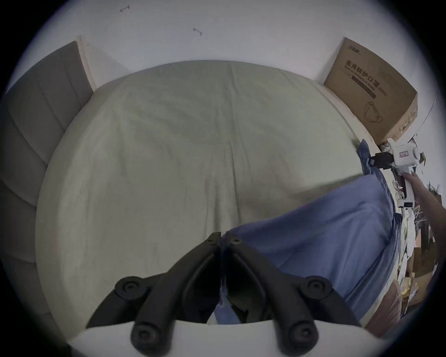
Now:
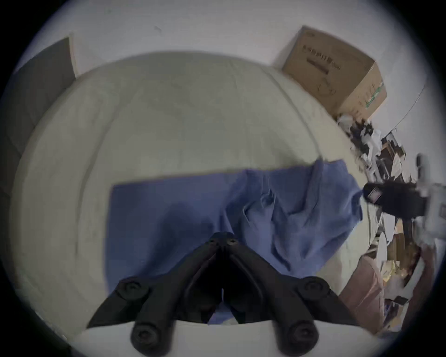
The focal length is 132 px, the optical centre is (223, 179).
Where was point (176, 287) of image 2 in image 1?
on the gripper
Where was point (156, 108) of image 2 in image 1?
[295, 204]
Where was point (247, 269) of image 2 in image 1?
on the gripper
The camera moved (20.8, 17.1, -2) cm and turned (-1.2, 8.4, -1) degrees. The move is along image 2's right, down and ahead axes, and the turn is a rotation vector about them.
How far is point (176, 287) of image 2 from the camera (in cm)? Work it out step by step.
Same point in image 1: it moves with the camera, so can't triangulate
Depth ≈ 4.5 cm
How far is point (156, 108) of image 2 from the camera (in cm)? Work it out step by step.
Same point in image 1: (295, 204)
Lens distortion: too large to triangulate
Depth ≈ 21.0 cm
